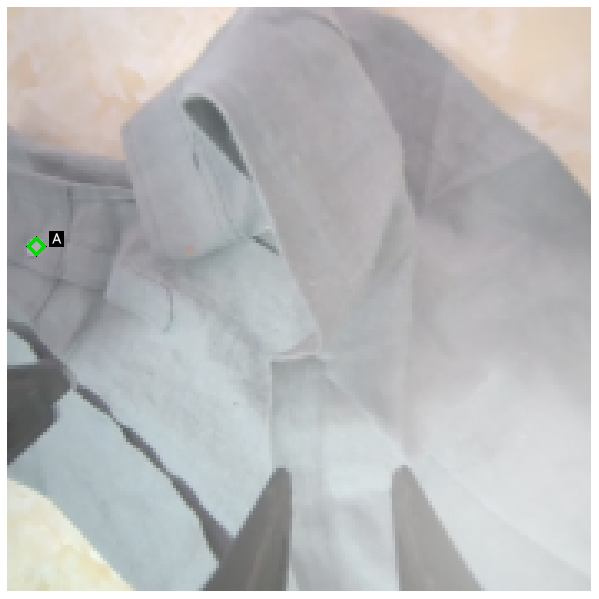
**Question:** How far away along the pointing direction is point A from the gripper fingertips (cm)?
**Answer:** That'd be 15.0 cm.

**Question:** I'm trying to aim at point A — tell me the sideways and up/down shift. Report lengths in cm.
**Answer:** The offset is 19.9 cm left and 2.0 cm up.

